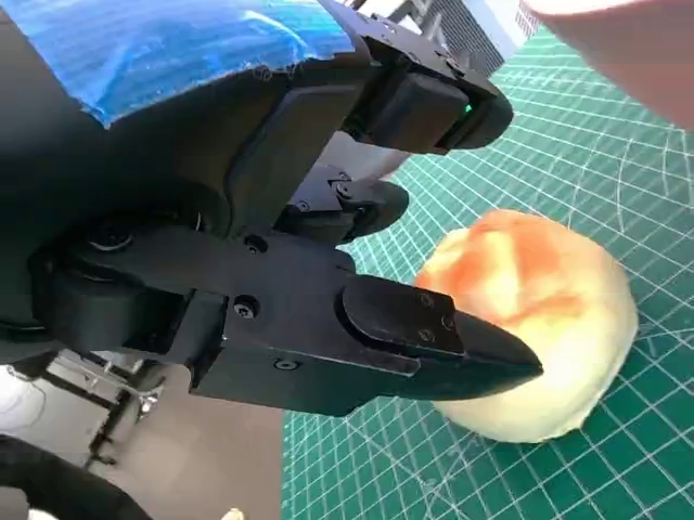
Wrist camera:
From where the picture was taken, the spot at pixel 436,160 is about 32cm away.
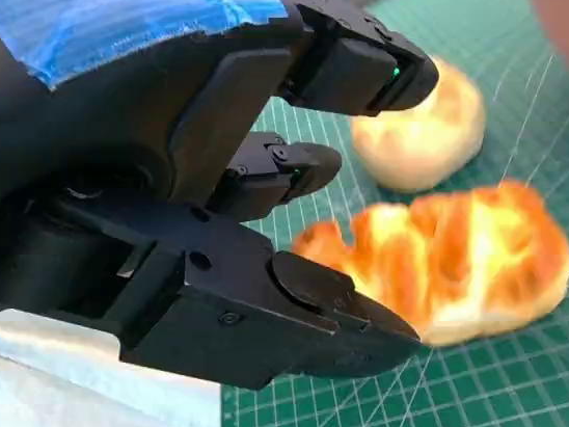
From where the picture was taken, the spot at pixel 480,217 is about 16cm away.
